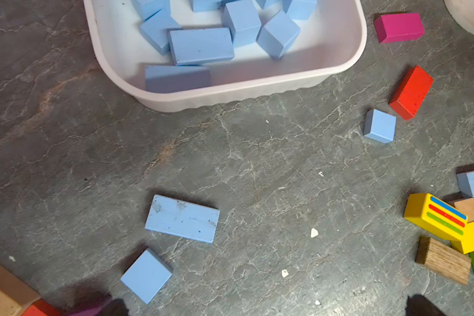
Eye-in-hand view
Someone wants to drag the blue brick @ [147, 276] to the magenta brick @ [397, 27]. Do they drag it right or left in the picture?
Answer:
right
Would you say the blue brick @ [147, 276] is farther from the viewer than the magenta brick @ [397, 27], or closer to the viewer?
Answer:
closer
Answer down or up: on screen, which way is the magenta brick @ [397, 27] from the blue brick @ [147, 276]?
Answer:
up
